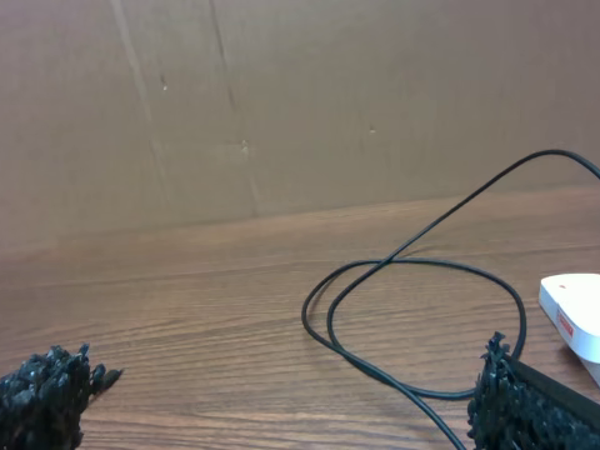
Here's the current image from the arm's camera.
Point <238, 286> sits 484 mm from the camera.
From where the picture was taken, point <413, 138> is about 587 mm away.
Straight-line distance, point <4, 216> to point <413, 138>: 730 mm.
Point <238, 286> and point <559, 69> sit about 494 mm from each other.
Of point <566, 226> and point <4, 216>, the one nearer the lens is point <566, 226>.
